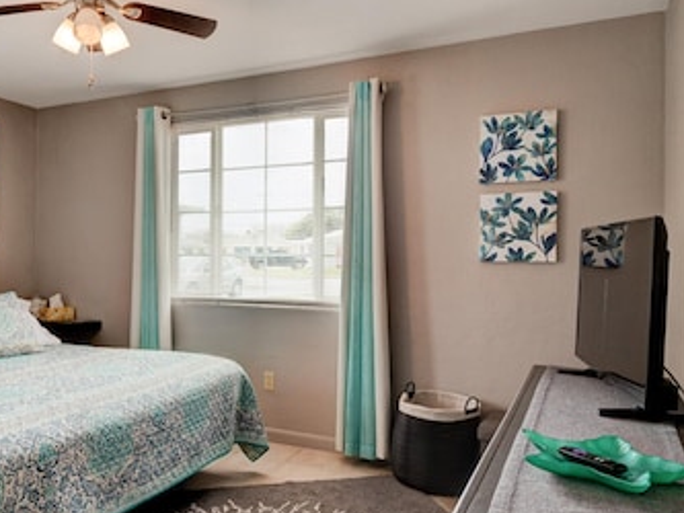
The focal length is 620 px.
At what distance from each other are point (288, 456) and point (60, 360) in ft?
4.87

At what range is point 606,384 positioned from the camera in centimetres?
252

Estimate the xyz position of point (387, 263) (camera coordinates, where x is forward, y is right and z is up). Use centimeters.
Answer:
(373, 24, -4)

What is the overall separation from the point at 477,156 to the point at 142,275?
2.28 meters

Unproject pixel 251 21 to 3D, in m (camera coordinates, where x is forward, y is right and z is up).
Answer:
(3.15, -0.47, 1.20)

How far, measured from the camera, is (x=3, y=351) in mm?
3266

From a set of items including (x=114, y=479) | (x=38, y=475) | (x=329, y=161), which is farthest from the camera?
(x=329, y=161)

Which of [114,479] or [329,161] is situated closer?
[114,479]

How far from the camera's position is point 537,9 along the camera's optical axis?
3233 mm

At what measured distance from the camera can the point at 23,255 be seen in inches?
179

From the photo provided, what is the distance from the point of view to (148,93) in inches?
170

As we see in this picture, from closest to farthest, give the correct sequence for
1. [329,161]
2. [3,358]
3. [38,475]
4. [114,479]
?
[38,475], [114,479], [3,358], [329,161]

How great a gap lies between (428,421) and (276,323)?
3.90 feet

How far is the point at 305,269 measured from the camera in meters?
3.99

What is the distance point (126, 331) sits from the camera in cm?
439

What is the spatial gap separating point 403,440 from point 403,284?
0.88 meters

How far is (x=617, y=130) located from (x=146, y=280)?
2904mm

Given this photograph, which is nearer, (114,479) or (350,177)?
(114,479)

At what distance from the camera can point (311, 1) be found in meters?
2.95

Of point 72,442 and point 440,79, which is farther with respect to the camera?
point 440,79

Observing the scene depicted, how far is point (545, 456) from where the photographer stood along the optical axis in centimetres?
147

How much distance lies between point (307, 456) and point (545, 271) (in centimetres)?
173

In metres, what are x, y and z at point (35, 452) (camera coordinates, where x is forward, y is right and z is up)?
(1.90, -1.00, -0.65)
